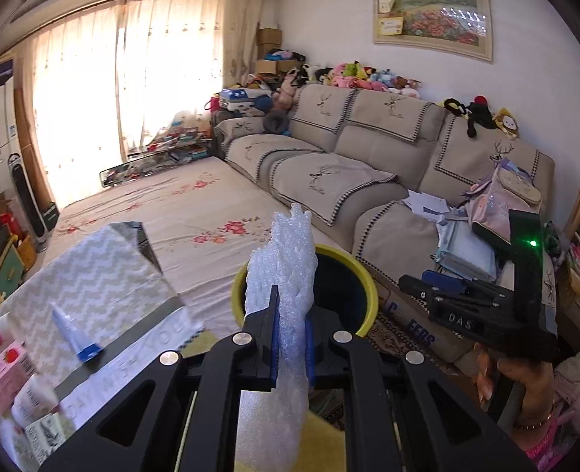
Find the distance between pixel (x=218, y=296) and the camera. Pixel (x=218, y=296) sits about 91.9 centimeters away.
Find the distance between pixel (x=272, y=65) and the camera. Pixel (x=272, y=65) sits about 196.4 centimeters away.
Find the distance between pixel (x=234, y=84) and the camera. Pixel (x=234, y=84) sits about 233.5 centimeters away.
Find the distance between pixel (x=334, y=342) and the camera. Pixel (x=334, y=342) sits about 7.4 centimeters away.
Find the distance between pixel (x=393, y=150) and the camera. Pixel (x=393, y=150) sits about 129.8 centimeters away.
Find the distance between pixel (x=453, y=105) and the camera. Pixel (x=453, y=105) sits about 103.4 centimeters away.
